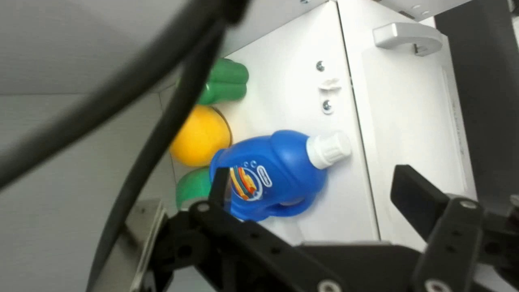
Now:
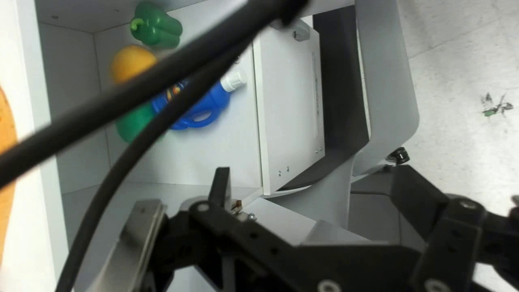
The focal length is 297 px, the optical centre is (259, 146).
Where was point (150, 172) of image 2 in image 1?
hidden
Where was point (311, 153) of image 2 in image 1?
hidden
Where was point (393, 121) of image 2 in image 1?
out of view
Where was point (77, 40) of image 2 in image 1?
[144, 105]
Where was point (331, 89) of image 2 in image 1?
[478, 112]
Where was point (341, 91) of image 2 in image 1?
[498, 114]
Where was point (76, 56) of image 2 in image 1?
[144, 123]
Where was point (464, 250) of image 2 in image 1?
on the gripper
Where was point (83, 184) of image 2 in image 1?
hidden
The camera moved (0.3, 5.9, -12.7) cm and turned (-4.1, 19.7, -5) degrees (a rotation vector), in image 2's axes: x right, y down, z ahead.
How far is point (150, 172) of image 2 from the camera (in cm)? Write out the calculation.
Same point in image 1: hidden, so can't triangulate
Depth ≈ 44.2 cm
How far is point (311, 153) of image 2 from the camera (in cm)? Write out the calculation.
Same point in image 1: hidden, so can't triangulate
Depth ≈ 52.2 cm
